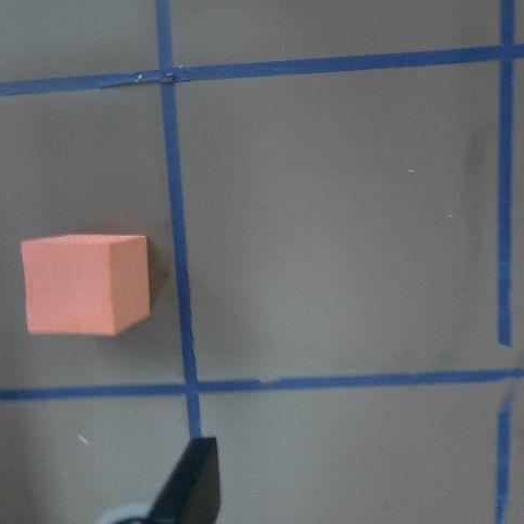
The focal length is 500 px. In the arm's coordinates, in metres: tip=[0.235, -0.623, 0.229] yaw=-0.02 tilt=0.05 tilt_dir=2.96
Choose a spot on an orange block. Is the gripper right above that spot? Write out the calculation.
Orange block: at (87, 288)
Spot straight below the gripper: (362, 313)
Error right in the picture ≈ -0.179 m
Error up in the picture ≈ 0.028 m
Picture right, in the arm's axes = (cos(yaw), sin(yaw)) = (cos(-0.02), sin(-0.02)) = (1.000, -0.020)
Picture up, in the arm's axes = (-sin(yaw), cos(yaw)) = (0.020, 1.000)
Move = error right × picture right + error up × picture up = -0.179 × (1.000, -0.020) + 0.028 × (0.020, 1.000) = (-0.178, 0.032) m
Target = tip + move = (0.235, -0.623) + (-0.178, 0.032) = (0.057, -0.591) m
Distance to move = √((-0.178)² + 0.032²) = 0.181 m
Lined up (within 0.02 m)? 0.181 ≥ 0.02, so no
